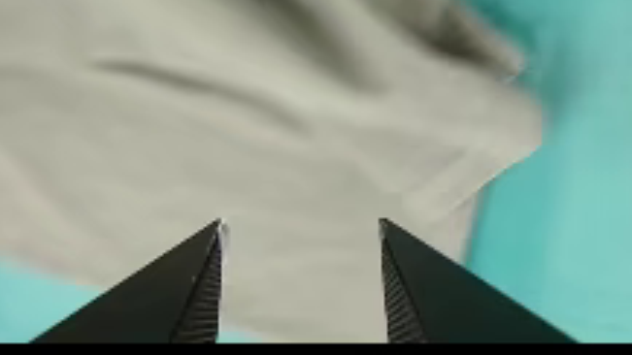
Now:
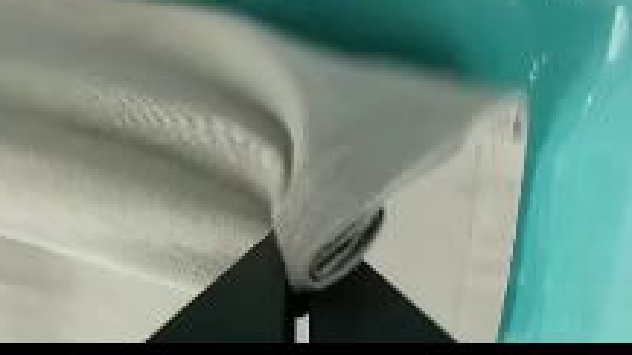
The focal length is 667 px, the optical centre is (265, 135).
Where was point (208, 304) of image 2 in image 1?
on the gripper
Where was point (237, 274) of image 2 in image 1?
on the gripper
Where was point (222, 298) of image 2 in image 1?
on the gripper
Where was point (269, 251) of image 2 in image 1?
on the gripper
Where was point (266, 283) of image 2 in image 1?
on the gripper
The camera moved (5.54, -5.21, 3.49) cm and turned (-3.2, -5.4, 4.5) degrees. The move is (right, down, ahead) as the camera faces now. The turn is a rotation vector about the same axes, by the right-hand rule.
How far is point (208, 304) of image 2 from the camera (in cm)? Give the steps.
Same point in image 1: it moves with the camera, so can't triangulate
Estimated depth: about 11.9 cm
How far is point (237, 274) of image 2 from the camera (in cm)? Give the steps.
Same point in image 1: it moves with the camera, so can't triangulate
Estimated depth: about 13.2 cm
